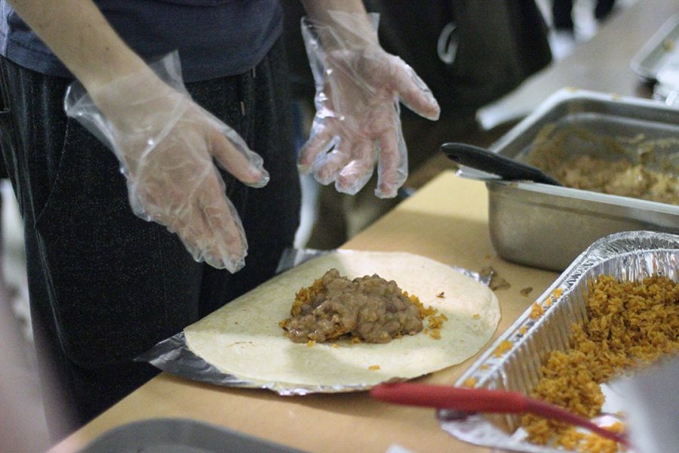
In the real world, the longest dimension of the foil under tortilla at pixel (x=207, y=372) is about 35 centimeters.
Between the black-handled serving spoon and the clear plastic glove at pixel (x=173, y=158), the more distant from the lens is the black-handled serving spoon.
